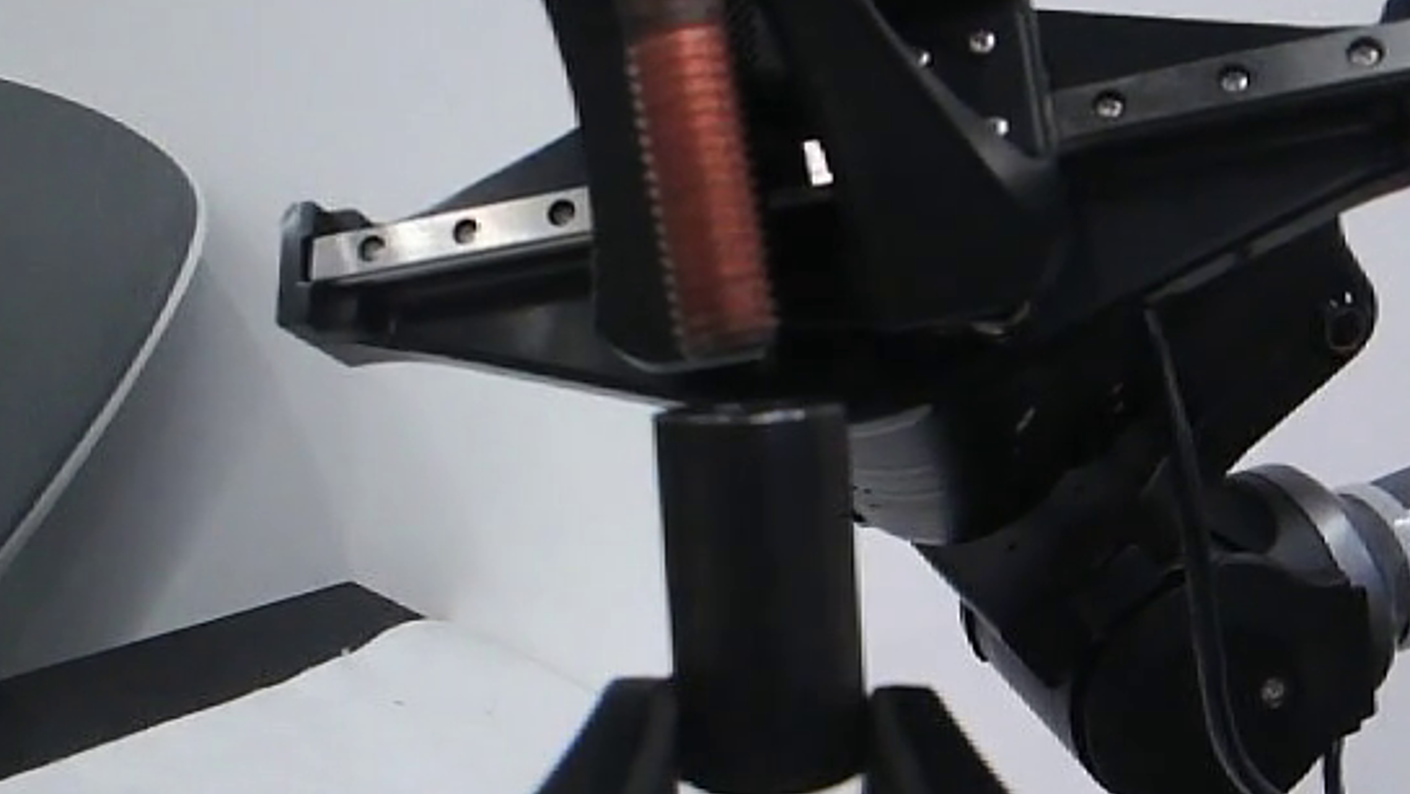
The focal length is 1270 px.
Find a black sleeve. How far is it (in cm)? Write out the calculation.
Pixel: (756, 554)
Opposite edges: (669, 608), (857, 596)
Size in pixels = sqrt((857 - 669)^2 + (608 - 596)^2) = 188 px
Real size: about 1.7 cm
Depth = focal length * real size / size in pixels = 1270 * 1.7 / 188 = 11.5 cm
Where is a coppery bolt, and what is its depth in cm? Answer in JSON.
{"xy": [692, 153], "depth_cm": 11.5}
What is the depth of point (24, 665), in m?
0.813
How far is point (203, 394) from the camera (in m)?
0.860
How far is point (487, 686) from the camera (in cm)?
78.3
